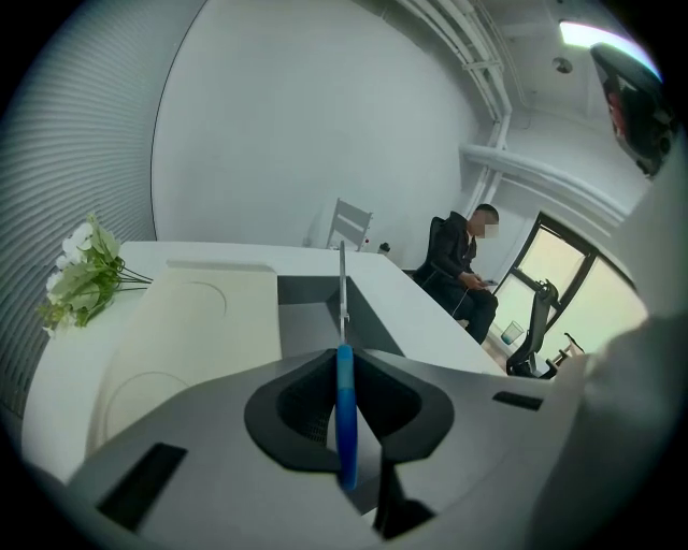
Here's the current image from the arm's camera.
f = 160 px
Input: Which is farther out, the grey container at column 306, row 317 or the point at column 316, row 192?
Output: point at column 316, row 192
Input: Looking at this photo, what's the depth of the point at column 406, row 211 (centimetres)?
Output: 173.1
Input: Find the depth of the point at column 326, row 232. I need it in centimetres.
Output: 147.2
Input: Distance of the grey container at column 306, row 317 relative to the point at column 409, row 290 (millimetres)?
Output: 322
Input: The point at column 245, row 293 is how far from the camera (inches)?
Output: 6.3
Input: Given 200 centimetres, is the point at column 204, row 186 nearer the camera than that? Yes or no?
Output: Yes.
